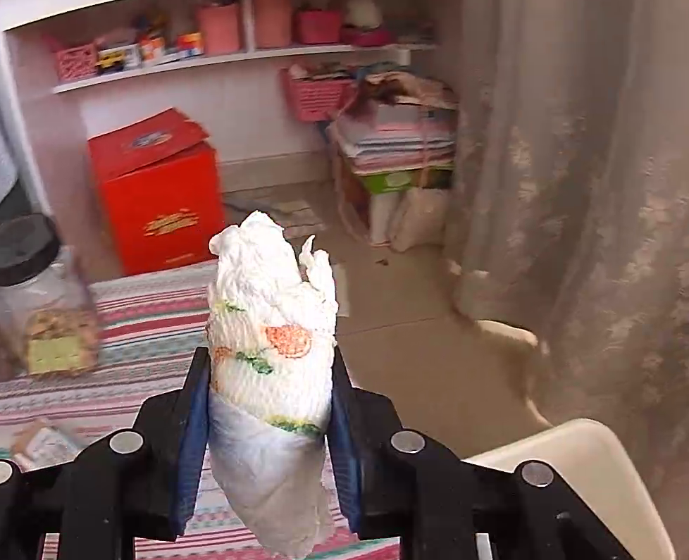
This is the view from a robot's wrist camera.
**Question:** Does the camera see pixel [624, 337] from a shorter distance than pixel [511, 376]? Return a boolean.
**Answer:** true

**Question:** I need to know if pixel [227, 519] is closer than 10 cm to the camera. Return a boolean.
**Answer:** false

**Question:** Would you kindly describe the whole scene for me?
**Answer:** In the foreground, a gripper holds a crumpled, patterned white paper towel over a striped cloth, with a black-lidded clear jar to the left. Behind it are a red box, a shelf with pink containers and small items, and a pile of belongings on the floor. A greyish-beige patterned curtain hangs on the right, near a cream-coloured plastic object.

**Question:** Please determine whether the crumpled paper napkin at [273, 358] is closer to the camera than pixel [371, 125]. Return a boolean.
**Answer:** true

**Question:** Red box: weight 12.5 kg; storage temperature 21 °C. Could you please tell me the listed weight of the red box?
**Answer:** 12.5 kg

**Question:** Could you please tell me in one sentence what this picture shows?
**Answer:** A black gripper with blue pads holds a crumpled white paper towel with a printed pattern above a striped cloth in a room.

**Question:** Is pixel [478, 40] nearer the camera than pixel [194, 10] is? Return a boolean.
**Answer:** true

